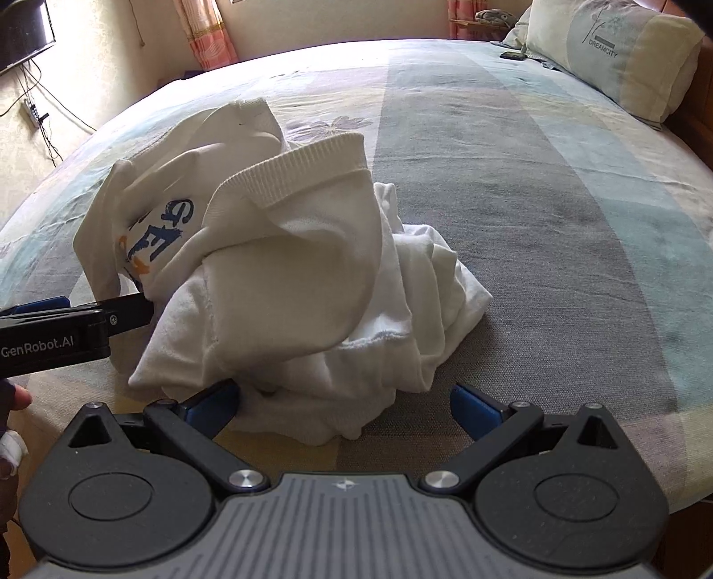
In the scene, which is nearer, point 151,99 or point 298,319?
point 298,319

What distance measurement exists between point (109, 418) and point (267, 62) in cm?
132.7

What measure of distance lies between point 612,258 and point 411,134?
0.908ft

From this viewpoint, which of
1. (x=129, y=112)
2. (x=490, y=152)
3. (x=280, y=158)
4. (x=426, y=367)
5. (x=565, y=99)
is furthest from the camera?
(x=129, y=112)

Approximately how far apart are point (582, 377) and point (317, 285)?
0.175 meters

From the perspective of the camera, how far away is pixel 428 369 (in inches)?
6.07

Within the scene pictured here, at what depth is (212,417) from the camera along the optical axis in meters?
0.102

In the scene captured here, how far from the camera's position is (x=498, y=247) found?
23.8cm

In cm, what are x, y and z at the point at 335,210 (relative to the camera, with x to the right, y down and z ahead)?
(-0.3, -2.9, 9.9)

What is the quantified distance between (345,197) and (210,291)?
56mm

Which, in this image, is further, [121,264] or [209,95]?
[209,95]

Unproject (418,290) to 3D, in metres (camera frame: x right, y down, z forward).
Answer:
(0.035, -0.008, 0.155)

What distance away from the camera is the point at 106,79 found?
135.8cm

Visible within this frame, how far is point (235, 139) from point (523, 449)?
7.36 inches

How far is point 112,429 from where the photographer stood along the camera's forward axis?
6.5 centimetres

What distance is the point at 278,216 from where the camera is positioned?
10.5cm

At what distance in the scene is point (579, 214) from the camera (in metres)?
0.250

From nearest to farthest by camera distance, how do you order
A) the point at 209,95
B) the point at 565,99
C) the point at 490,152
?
the point at 490,152, the point at 565,99, the point at 209,95

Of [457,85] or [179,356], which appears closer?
[179,356]

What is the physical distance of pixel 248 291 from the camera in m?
0.109

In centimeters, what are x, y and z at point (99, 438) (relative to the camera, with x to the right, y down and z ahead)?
(-6.9, 3.7, 6.9)

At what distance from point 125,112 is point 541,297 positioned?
162.8cm

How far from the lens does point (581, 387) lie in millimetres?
161
